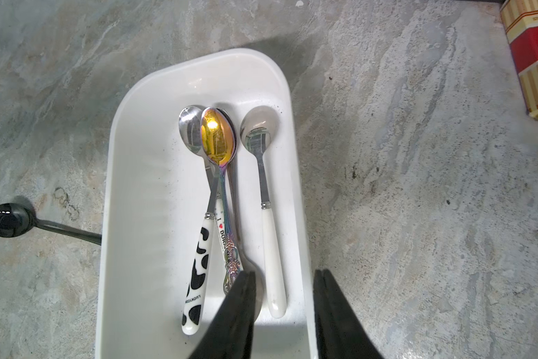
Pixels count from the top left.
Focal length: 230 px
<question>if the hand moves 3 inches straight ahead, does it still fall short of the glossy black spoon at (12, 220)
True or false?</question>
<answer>True</answer>
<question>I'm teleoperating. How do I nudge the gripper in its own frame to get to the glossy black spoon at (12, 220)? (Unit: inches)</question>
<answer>It's 12.8 inches to the left, 4.3 inches down and 6.0 inches forward.</answer>
